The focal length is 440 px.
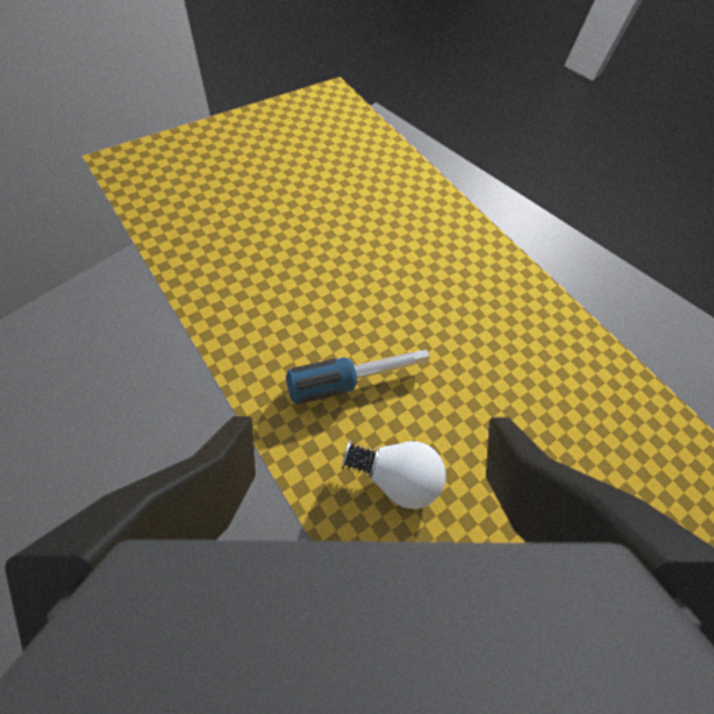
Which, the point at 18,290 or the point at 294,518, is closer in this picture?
the point at 294,518

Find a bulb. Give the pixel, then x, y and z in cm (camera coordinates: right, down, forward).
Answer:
[400,471], at (2.2, 5.7, 21.7)

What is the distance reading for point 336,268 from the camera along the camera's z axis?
315 millimetres

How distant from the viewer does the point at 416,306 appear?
30.4 cm

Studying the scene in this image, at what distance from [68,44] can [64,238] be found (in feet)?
0.806

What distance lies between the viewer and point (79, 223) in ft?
2.044

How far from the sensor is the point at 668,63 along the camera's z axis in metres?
1.904

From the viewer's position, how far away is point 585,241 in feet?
1.143

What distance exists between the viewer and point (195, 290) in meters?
0.296

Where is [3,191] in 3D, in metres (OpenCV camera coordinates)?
(-0.422, -0.198, 0.525)

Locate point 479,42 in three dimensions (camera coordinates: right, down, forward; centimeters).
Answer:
(52.5, -134.6, 185.2)

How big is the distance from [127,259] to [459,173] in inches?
10.75

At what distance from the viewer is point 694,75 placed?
187.2 centimetres

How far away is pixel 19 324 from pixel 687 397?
432mm

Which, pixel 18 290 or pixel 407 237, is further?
pixel 18 290

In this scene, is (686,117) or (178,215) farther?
(686,117)

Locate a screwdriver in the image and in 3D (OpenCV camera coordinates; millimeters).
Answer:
(342,376), at (-9, 11, 252)

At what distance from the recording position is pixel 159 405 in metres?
0.257

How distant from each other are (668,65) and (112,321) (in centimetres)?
255.3
